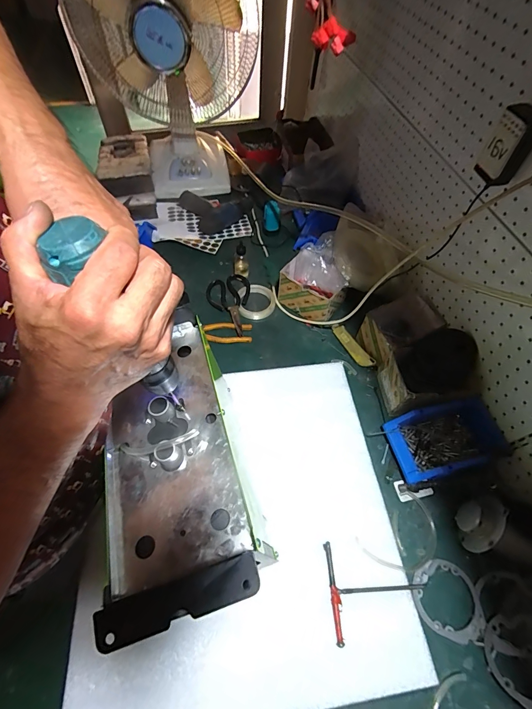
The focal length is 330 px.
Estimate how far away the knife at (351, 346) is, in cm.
75.9
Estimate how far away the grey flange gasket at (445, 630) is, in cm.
52.0
